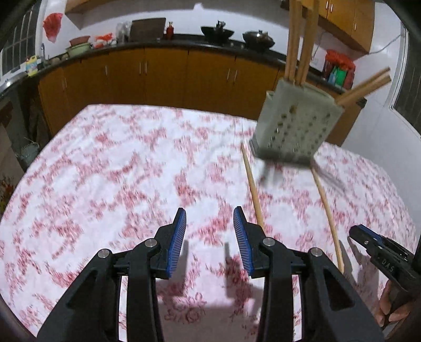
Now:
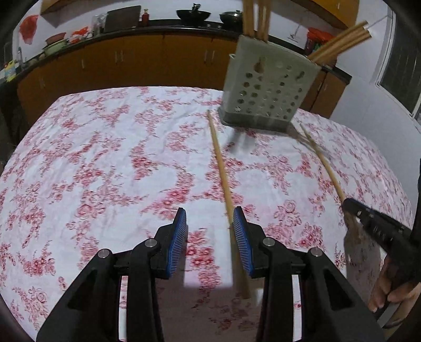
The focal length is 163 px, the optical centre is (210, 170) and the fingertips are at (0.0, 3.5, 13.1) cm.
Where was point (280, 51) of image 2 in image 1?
[312, 95]
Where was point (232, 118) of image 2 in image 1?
[264, 152]
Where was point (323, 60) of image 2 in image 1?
[348, 102]
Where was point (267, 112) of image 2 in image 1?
[294, 149]
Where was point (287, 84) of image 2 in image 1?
[315, 125]
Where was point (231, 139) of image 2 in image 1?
[262, 173]
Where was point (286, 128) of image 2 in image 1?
[309, 163]
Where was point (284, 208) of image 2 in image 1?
[304, 237]
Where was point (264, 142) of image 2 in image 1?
[290, 176]
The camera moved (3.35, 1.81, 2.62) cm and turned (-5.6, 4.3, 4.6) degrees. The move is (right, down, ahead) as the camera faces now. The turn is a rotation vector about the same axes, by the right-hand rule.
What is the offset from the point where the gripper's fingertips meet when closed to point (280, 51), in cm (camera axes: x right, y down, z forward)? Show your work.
Match in image 1: (312, 95)
Lens distortion: too large to triangulate
Depth: about 15.0 cm
Right of the camera: about 8.9 cm
Down from the camera: about -15.1 cm
Offset = (right, down, depth) - fingertips = (8.9, -15.1, 15.0) - (0.0, 3.5, 13.1) = (8.9, -18.6, 1.9) cm
Between the fingers? no
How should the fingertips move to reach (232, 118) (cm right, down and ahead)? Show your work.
Match in image 1: (264, 152)
Lens distortion: too large to triangulate
Depth: about 24.2 cm
Right of the camera: about 3.5 cm
Down from the camera: about -8.2 cm
Offset = (right, down, depth) - fingertips = (3.5, -8.2, 24.2) - (0.0, 3.5, 13.1) = (3.5, -11.7, 11.1) cm
Between the fingers? no
